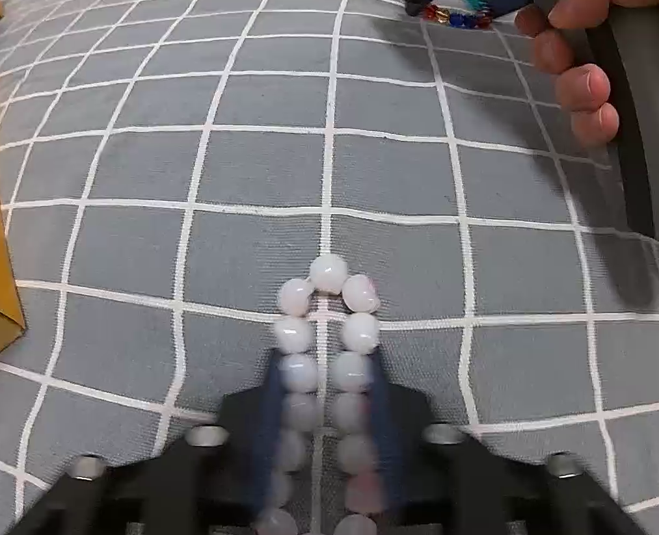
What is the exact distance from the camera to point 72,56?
0.189 meters

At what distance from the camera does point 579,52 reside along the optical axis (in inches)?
4.43

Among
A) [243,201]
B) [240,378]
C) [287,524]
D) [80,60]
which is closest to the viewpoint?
[287,524]

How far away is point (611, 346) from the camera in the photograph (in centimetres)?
11.9

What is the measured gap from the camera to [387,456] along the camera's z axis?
0.075 m

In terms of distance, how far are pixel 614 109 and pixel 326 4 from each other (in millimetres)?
182

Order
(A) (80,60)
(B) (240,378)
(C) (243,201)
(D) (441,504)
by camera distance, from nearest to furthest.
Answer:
(D) (441,504) < (B) (240,378) < (C) (243,201) < (A) (80,60)

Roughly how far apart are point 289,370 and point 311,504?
0.039 metres

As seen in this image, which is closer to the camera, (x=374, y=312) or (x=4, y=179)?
(x=374, y=312)

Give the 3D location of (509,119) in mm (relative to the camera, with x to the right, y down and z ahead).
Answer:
(83, -68, 162)

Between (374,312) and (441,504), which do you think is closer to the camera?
(441,504)

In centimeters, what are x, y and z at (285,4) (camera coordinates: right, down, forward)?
(-2.7, -16.3, 20.9)

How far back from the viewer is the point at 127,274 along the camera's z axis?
128mm

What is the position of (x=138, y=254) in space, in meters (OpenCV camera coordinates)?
(-0.068, -0.005, 0.131)

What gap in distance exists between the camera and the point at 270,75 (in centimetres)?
17.0

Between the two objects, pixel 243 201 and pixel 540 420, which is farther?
pixel 243 201

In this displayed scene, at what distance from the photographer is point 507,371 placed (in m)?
0.115

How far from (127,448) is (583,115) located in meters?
0.190

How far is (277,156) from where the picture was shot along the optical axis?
148 millimetres

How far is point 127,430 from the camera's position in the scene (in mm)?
103

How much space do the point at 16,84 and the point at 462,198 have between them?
0.272 metres

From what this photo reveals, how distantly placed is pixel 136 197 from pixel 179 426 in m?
0.087

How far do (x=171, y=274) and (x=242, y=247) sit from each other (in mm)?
26
